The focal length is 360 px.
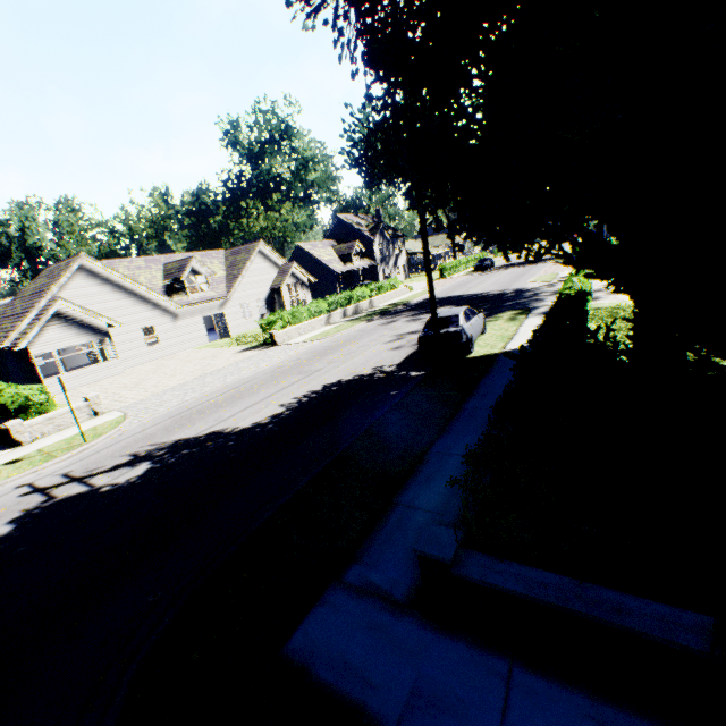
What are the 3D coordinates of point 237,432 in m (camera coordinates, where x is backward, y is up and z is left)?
(-10.87, -2.09, 3.75)

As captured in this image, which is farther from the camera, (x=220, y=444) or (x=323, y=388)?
(x=323, y=388)

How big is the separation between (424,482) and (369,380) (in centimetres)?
687

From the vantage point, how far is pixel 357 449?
27.5 feet

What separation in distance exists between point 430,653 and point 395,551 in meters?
1.49

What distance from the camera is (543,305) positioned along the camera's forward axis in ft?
66.8

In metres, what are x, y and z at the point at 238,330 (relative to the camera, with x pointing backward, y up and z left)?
(-32.97, 2.94, 11.28)

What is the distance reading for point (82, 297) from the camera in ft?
75.6

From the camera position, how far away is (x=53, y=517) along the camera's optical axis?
8094 millimetres

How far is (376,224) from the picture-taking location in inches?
2126

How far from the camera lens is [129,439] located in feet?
39.1

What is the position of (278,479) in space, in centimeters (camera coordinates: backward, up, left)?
(-800, -256, 186)

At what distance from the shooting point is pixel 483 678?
358 cm

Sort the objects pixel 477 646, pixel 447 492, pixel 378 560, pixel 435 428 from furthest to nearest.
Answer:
pixel 435 428 > pixel 447 492 > pixel 378 560 > pixel 477 646

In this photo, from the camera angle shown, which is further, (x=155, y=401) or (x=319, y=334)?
(x=319, y=334)

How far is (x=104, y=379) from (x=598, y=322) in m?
27.5

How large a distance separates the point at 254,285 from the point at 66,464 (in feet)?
84.7

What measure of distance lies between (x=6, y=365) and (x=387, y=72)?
86.9 ft

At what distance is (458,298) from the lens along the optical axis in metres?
28.9

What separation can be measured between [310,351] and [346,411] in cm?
954

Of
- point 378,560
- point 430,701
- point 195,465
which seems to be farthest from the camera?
point 195,465

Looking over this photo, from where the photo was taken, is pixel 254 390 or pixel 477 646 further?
pixel 254 390

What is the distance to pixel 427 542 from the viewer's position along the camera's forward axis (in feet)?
13.7
